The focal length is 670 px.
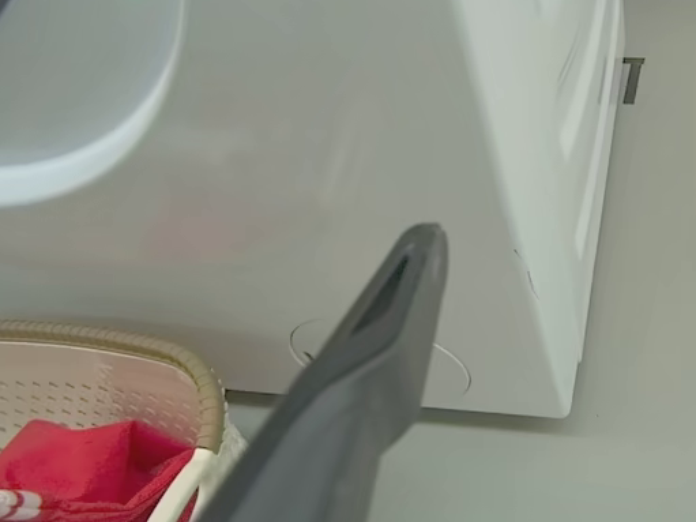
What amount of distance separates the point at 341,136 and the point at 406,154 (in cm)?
2.6

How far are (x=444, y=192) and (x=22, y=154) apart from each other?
0.22m

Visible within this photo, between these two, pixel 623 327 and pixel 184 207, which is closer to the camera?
pixel 184 207

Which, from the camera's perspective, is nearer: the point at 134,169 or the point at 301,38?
the point at 301,38

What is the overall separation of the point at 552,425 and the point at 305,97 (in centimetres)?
29.0

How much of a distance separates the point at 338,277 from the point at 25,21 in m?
0.17

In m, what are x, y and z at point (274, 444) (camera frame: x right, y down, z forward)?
(-0.007, 0.020, 0.078)

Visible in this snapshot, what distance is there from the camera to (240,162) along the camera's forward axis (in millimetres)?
308

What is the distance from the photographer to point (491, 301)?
336mm

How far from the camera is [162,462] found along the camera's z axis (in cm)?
43.1

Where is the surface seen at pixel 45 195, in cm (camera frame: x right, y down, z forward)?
(-14.0, -3.3, 37.5)

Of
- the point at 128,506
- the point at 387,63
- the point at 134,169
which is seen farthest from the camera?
the point at 128,506

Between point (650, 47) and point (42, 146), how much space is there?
1.929ft

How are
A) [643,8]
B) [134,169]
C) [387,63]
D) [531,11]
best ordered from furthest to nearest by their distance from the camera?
[643,8]
[134,169]
[531,11]
[387,63]

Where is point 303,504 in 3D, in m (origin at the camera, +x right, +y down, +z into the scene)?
(-0.004, 0.024, 0.071)

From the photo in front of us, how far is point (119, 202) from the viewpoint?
35.9cm

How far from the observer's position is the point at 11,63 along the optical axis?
0.33 m

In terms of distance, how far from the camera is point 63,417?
510mm

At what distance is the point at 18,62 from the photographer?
0.33 m

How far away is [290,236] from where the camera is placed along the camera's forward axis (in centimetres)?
34.0

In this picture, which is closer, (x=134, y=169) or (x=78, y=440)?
(x=134, y=169)

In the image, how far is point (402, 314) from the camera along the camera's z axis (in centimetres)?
9.2

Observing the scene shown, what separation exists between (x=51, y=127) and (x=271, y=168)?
4.62 inches
